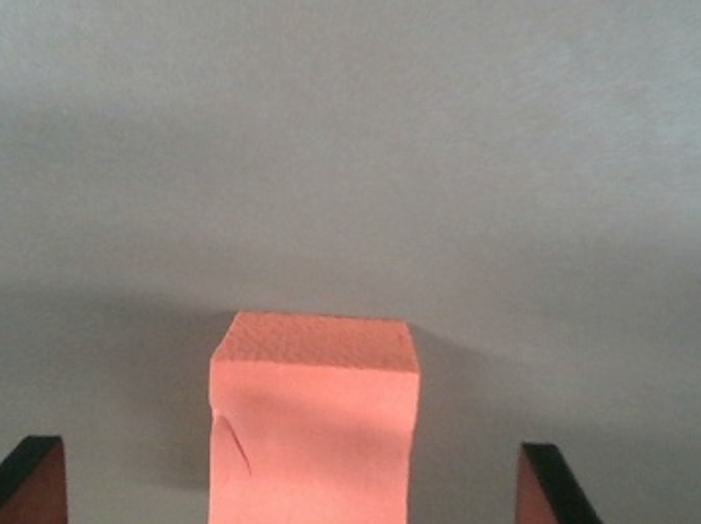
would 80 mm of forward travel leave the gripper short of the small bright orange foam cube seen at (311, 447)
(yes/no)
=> No
